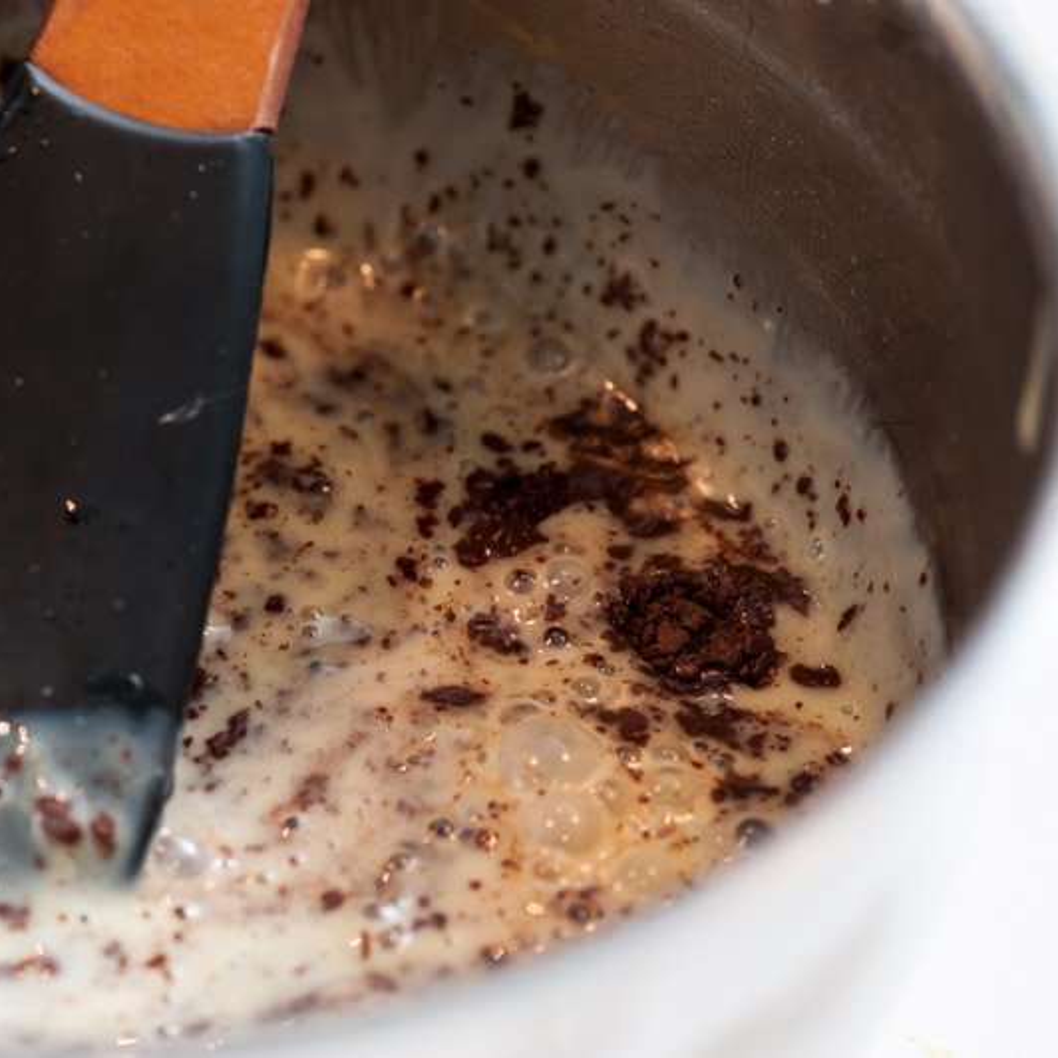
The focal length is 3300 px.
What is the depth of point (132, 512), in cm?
29.1
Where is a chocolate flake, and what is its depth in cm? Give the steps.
Position in the image: (701, 621)
Edge pixels: (607, 613), (772, 627)
Size in pixels = √((772 - 607)² + (627 - 613)²) = 166 px
Actual size ≈ 1.6 cm
Distance from the camera = focal length · actual size / size in pixels = 3300 · 1.6 / 166 = 31.8 cm
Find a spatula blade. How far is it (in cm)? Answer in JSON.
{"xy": [0, 508], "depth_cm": 29.1}
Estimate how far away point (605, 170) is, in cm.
34.1
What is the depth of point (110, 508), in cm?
29.1
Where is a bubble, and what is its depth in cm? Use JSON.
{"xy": [547, 752], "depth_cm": 30.1}
